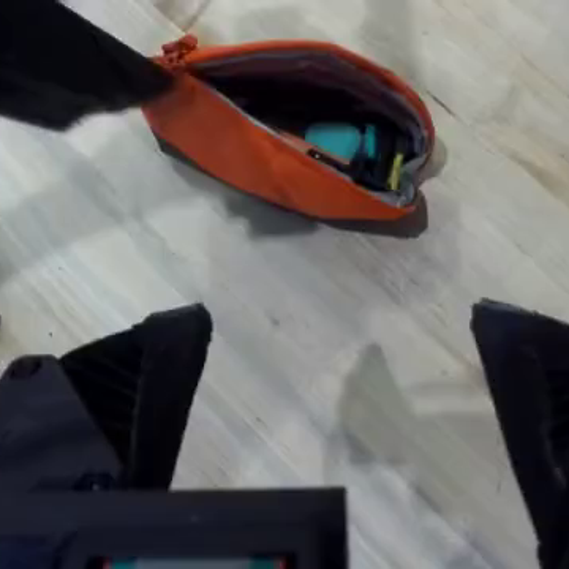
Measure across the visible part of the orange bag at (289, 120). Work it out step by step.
Real size: about 11.0 cm
Endpoints: (269, 200), (310, 41)
Size in the image = sqrt((310 - 269)^2 + (200 - 41)^2) = 164 px
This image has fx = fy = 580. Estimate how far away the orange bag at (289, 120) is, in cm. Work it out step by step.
Distance from the camera = focal length * real size / size in the image = 580 * 11.0 / 164 = 38.9 cm
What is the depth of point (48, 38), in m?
0.23
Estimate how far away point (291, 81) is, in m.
0.41
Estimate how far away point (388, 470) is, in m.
0.42
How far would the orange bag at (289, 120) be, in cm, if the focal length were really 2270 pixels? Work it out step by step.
Distance from the camera = focal length * real size / size in the image = 2270 * 11.0 / 164 = 152.3 cm
